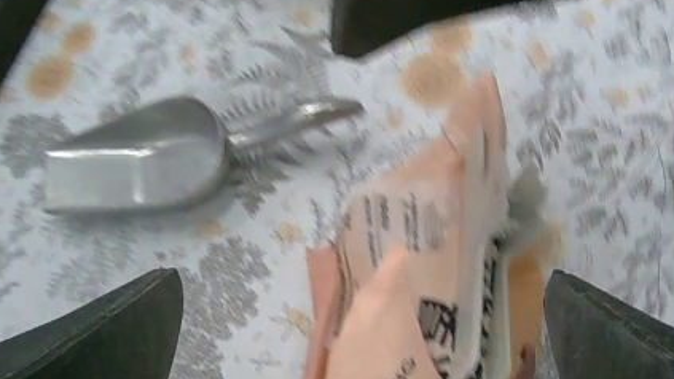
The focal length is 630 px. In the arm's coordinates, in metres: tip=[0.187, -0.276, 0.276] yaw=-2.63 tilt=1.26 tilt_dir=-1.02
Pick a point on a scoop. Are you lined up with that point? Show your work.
Scoop: at (168, 153)
Where the gripper would land, going straight down: (404, 369)
Offset right in the picture: about -0.183 m
Offset up in the picture: about 0.175 m
Picture right, in the arm's axes = (cos(yaw), sin(yaw)) = (cos(-2.63), sin(-2.63)) = (-0.872, -0.490)
Picture up, in the arm's axes = (-sin(yaw), cos(yaw)) = (0.490, -0.872)
Move = offset right * picture right + offset up * picture up = -0.183 * (-0.872, -0.490) + 0.175 * (0.490, -0.872) = (0.245, -0.063) m
New position = tip + move = (0.187, -0.276) + (0.245, -0.063) = (0.432, -0.339) m
Distance to move = sqrt(0.245^2 + (-0.063)^2) = 0.253 m
Lined up (within 0.02 m)? 0.253 >= 0.02, so no
